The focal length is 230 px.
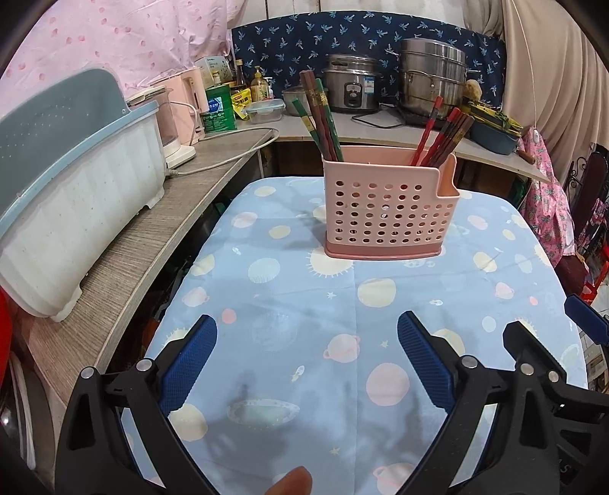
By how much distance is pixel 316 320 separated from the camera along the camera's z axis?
26.7 cm

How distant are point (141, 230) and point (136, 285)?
12.7 cm

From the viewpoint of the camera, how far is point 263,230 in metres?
0.390

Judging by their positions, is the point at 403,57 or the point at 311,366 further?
the point at 403,57

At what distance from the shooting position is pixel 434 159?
0.762ft

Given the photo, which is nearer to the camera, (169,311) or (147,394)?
(147,394)

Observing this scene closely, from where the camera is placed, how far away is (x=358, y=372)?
0.217 meters

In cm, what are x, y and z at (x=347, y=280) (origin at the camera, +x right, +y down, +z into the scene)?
(5.6, 4.5, 30.4)

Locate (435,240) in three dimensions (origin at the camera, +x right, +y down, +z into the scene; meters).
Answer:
(0.191, -0.010, 0.307)

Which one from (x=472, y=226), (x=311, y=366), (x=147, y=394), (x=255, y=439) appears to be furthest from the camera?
(x=472, y=226)

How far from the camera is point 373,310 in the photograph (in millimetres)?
269

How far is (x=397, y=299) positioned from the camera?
0.904 ft

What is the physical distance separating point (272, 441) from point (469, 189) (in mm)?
1005

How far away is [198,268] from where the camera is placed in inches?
13.28

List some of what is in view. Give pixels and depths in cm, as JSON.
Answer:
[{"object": "wooden counter", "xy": [152, 243], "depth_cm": 29.4}, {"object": "blue planet-print tablecloth", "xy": [304, 304], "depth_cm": 28.3}, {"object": "rice cooker", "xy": [351, 89], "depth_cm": 75.2}, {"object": "pink perforated utensil holder", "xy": [388, 205], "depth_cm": 27.2}, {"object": "steel steamer pot", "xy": [432, 82], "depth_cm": 58.3}]

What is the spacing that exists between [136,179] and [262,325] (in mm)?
300

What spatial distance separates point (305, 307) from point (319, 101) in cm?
23.2

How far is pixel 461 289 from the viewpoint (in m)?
0.272
